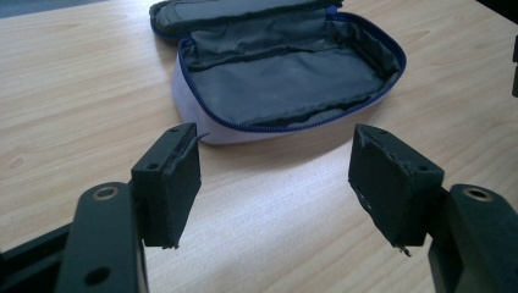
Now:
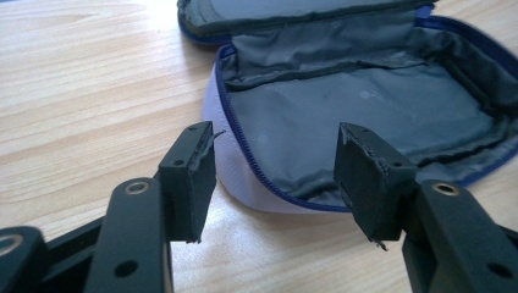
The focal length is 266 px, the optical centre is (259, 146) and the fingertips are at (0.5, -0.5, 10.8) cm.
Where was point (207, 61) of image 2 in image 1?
[174, 53]
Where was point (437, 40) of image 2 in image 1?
[345, 30]
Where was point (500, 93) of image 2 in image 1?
[384, 62]
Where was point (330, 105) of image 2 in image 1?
[268, 78]
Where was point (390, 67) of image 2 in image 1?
[312, 50]
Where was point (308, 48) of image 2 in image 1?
[249, 39]
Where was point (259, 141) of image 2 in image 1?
[214, 101]
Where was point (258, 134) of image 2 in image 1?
[213, 97]
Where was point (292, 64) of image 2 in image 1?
[238, 51]
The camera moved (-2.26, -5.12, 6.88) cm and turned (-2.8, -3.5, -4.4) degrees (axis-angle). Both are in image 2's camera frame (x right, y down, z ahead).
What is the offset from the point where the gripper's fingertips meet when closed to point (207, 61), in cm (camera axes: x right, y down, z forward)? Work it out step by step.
Match in image 1: (174, 53)
Lens distortion: small
Corrected for the turn = (174, 53) rotated by (2.8, 3.5, 4.4) degrees = (198, 34)
Parallax in y = 34 − 61 = -27 px
Pixels from centre = 34 − 146 = -112 px
Depth = (focal length × move down − pixels from centre × move ahead) / parallax = (266 × (-5.12) − (-112) × 6.88) / (-27) = (-1361.92 − (-770.56)) / (-27) = -591.36 / (-27) = 21.9 cm
Right of the camera = (x − centre x) × depth / focal length = (207 − 259) × 21.9 / 266 = -4.3 cm
Down from the camera = (y − centre y) × depth / focal length = (61 − 146) × 21.9 / 266 = -7.0 cm
From the fingertips = (right, down, depth) − fingertips = (-4.3, -7.0, 21.9) − (0.5, -0.5, 10.8) = (-4.8, -6.5, 11.1) cm
Between the fingers? no
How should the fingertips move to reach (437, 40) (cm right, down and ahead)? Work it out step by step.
Match in image 1: (345, 30)
Lens distortion: small
Corrected for the turn = (345, 30) rotated by (2.8, 3.5, 4.4) degrees = (375, 19)
Parallax in x = 375 − 437 = -62 px
Pixels from centre = 375 − 259 = 116 px
Depth = (focal length × move right − pixels from centre × move ahead) / parallax = (266 × (-2.26) − 116 × 6.88) / (-62) = (-601.16 − 798.08) / (-62) = -1399.24 / (-62) = 22.6 cm
Right of the camera ≈ 15.4 cm
Down from the camera ≈ -9.1 cm
From the fingertips = (right, down, depth) − fingertips = (15.4, -9.1, 22.6) − (0.5, -0.5, 10.8) = (14.9, -8.6, 11.8) cm
Between the fingers? no
